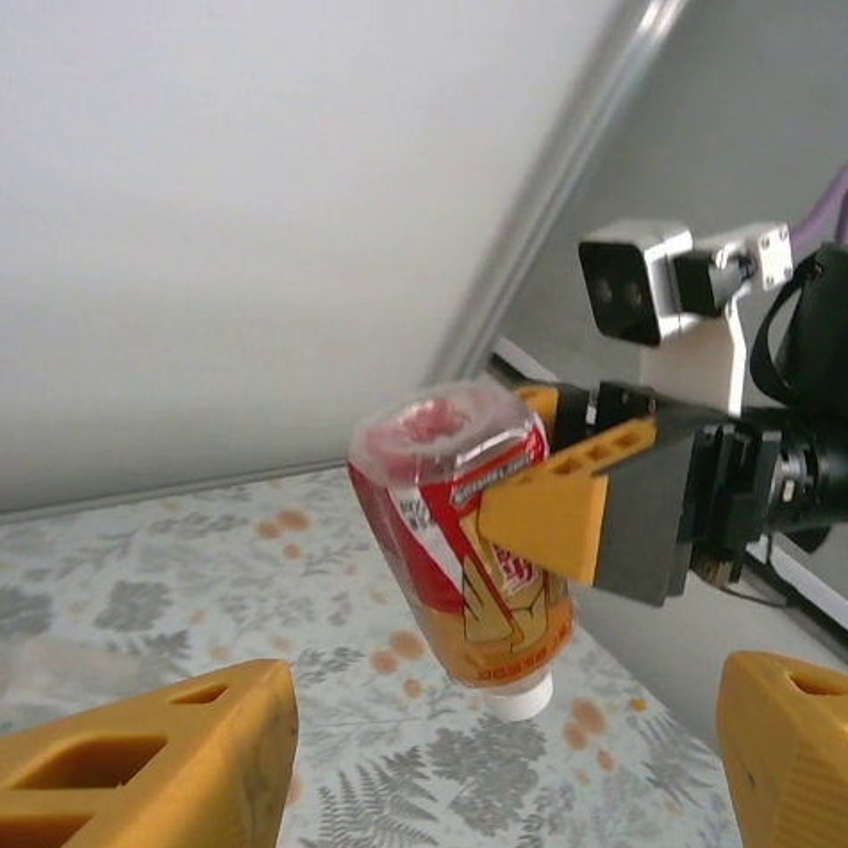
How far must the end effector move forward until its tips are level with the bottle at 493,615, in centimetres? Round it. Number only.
12

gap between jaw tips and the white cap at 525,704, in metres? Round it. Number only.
0.19

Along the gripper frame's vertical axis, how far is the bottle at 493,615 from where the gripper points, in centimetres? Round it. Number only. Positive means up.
-8

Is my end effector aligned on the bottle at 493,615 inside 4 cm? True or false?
false

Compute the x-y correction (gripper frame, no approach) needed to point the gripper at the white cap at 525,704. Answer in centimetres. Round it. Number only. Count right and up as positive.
(1, -14)

